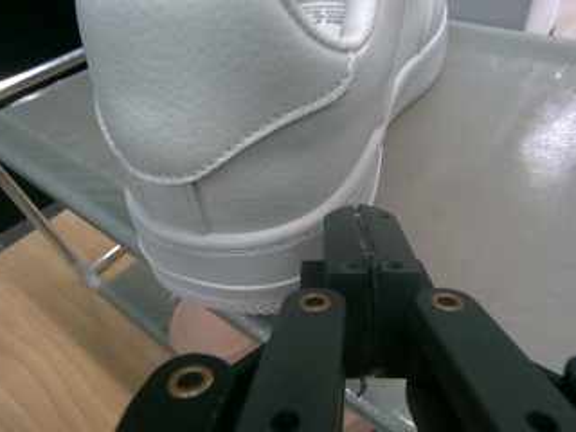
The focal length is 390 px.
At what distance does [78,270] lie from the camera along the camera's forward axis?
1.288 ft

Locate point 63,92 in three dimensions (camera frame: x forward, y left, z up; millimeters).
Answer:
(280, 152, 84)

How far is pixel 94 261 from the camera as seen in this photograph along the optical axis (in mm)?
408

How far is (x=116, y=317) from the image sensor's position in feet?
1.215

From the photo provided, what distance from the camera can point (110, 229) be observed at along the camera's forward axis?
177 mm

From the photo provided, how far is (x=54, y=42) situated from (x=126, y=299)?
0.974m

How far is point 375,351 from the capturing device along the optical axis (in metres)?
0.079

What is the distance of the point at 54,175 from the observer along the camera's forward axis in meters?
0.207

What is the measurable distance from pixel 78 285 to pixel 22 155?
215 millimetres

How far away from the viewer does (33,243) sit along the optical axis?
1.488ft

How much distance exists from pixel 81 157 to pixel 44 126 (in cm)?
5.1

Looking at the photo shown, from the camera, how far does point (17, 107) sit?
0.889 feet

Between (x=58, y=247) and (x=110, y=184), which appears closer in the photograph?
(x=110, y=184)

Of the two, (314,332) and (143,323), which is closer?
(314,332)

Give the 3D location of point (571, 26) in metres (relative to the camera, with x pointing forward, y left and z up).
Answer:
(1.915, -1.491, 1.002)

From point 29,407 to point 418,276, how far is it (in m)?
0.364

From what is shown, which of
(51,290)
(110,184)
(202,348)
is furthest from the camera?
(51,290)

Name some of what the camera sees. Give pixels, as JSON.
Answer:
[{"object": "thick pale sole", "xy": [249, 261]}]
